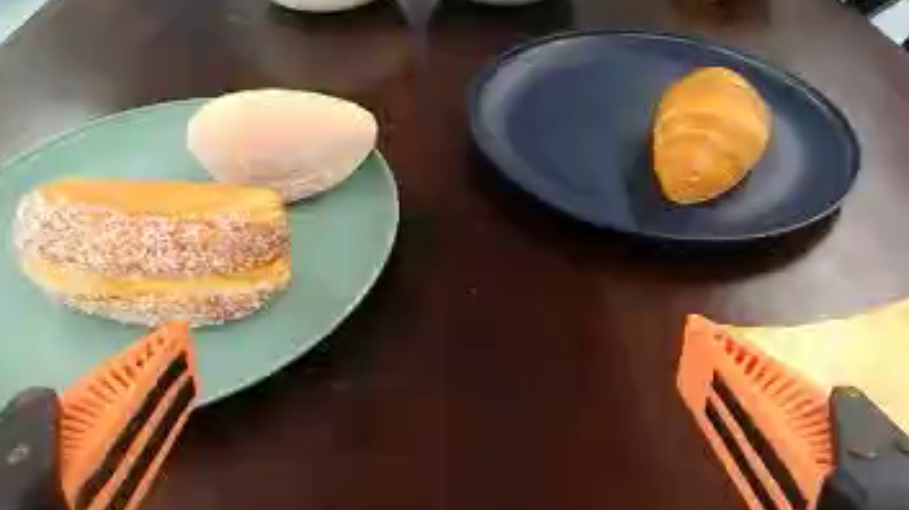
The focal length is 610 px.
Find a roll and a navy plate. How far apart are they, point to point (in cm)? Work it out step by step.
Roll: at (132, 253), depth ~ 27.1 cm
Navy plate: at (560, 112), depth ~ 44.4 cm
Offset in the image plane ~ 24.1 cm
Depth offset = 44.4 - 27.1 = 17.3 cm
Distance = sqrt(offset in the image plane**2 + depth offset**2) = sqrt(24.1**2 + 17.3**2) = 29.7 cm
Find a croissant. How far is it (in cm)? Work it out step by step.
Pixel: (709, 145)
Opposite edges: (652, 135), (768, 135)
Size in pixels = 768 - 652 = 116 px
Physical size ~ 6.9 cm
Depth = focal length * physical size / size in pixels = 610 * 6.9 / 116 = 36.3 cm
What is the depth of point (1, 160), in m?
0.413
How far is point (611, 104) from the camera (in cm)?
45.3
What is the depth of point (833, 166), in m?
0.383
